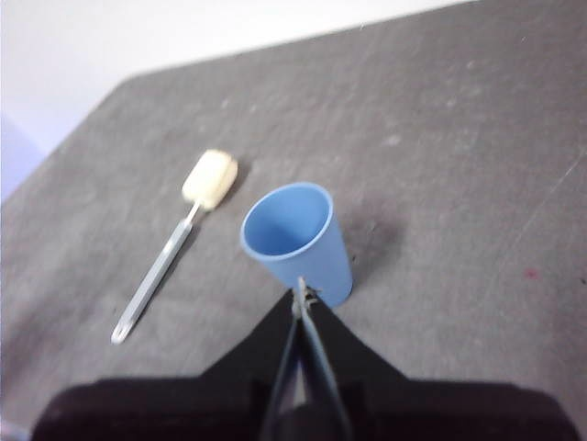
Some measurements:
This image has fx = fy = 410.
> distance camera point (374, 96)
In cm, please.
58.8
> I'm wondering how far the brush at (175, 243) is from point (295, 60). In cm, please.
41.7
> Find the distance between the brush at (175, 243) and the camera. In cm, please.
52.3
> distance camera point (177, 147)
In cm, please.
70.5
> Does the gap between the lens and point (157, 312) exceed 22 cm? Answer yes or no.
Yes
